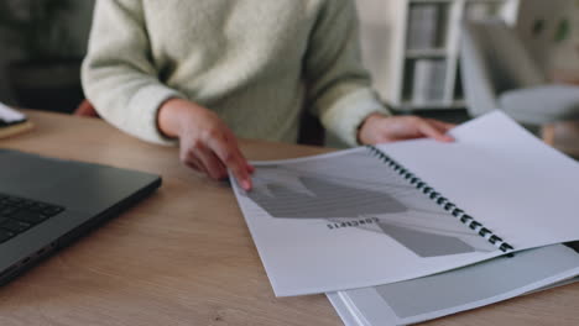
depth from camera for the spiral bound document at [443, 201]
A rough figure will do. Around 78 cm.
